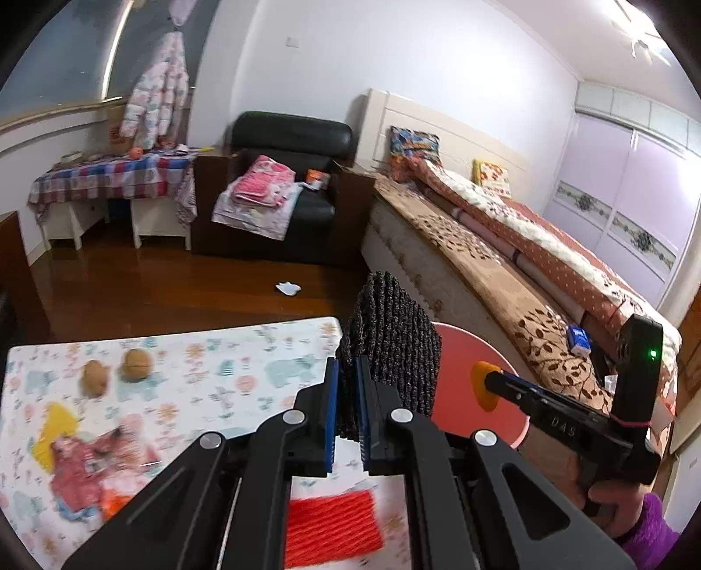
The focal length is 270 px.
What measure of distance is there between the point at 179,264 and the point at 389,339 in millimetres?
1379

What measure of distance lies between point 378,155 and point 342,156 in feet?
0.869

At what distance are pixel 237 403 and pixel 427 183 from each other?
55.05 inches

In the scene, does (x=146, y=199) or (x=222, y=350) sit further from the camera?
(x=146, y=199)

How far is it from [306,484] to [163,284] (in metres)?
1.199

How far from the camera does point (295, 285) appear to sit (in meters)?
1.257

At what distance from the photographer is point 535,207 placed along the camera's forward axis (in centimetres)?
223.9

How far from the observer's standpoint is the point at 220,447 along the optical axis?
6.1 cm

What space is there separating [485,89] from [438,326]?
2.303m

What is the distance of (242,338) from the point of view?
1.012 ft

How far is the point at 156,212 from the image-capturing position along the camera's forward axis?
112.4 centimetres

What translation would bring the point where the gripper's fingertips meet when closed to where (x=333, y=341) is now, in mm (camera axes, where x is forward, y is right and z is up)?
(215, -19, -22)

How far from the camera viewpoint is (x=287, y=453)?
2.49 inches

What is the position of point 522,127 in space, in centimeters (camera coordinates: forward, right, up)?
(171.7, 158.6, 155.4)

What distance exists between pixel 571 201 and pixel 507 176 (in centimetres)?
105.0

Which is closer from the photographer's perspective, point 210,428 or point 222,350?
point 210,428

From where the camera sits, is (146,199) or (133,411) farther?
(146,199)

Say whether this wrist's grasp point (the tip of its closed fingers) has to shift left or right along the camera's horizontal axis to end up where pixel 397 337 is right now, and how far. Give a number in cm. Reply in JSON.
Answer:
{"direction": "right", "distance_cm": 2.8}

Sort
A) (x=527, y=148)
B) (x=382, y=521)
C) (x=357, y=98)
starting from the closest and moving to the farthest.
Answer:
(x=382, y=521), (x=357, y=98), (x=527, y=148)

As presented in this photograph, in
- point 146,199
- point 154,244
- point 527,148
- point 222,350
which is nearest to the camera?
point 222,350

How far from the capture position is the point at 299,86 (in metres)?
1.397

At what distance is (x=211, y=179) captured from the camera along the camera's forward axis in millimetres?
1060

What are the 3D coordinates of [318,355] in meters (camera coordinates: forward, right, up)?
(0.326, -0.036, -0.071)

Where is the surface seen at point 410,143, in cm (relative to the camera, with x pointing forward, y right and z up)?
(155.9, 41.6, 103.0)

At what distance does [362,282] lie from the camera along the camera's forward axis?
1.417 metres

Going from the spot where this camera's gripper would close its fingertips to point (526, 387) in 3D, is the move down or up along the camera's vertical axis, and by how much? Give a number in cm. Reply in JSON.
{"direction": "down", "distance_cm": 3.8}

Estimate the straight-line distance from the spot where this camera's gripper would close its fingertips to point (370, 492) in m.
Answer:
0.141
